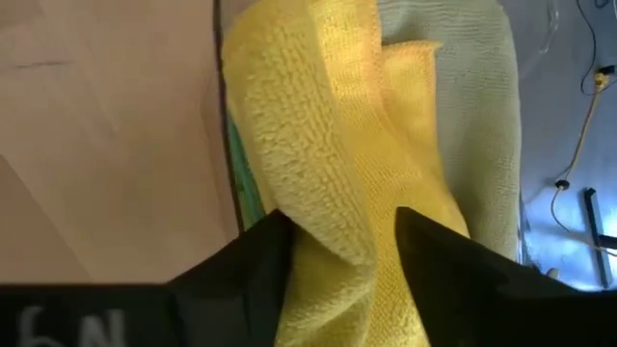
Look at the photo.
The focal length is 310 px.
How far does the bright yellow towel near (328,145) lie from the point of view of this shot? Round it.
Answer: 8 cm.
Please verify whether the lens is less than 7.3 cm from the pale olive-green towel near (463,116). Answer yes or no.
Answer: No.
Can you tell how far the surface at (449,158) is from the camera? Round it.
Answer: 18 cm.
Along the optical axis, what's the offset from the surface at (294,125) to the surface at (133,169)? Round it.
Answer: 9 cm.
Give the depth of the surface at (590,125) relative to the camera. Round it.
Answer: 203 cm.
